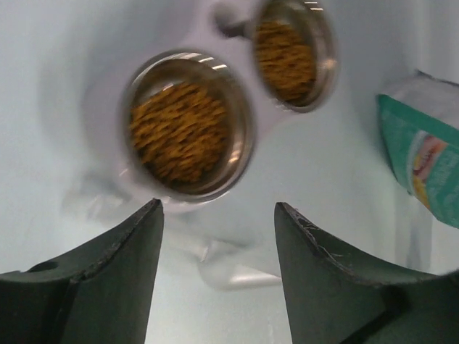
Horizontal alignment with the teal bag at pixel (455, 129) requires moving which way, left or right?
right
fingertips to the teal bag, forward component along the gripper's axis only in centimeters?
21.9
